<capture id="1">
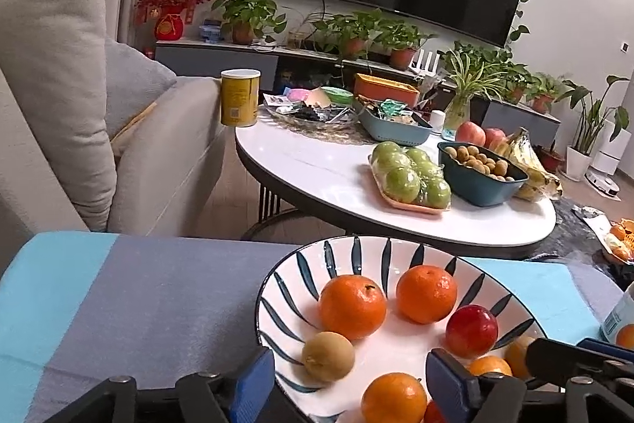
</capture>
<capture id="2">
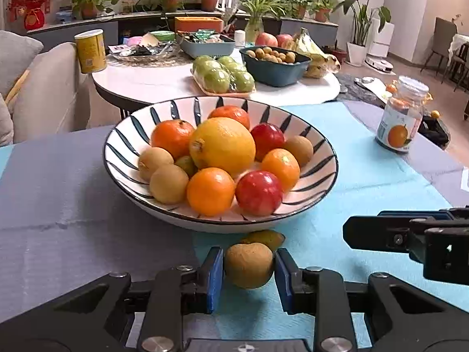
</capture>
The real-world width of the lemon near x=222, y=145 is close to 5.0 centimetres.
